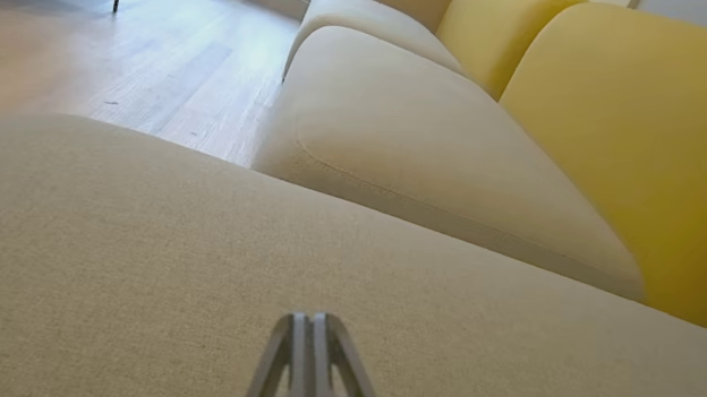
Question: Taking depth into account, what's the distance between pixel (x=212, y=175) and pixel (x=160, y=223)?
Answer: 10.2 cm

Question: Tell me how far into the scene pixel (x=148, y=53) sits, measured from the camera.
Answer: 178.6 cm

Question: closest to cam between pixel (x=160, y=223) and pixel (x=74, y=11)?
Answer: Pixel (x=160, y=223)

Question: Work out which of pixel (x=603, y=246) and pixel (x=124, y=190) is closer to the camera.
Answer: Pixel (x=124, y=190)

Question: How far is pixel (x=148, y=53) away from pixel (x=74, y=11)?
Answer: 36.1 cm

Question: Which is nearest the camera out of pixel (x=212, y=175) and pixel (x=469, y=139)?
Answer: Pixel (x=212, y=175)

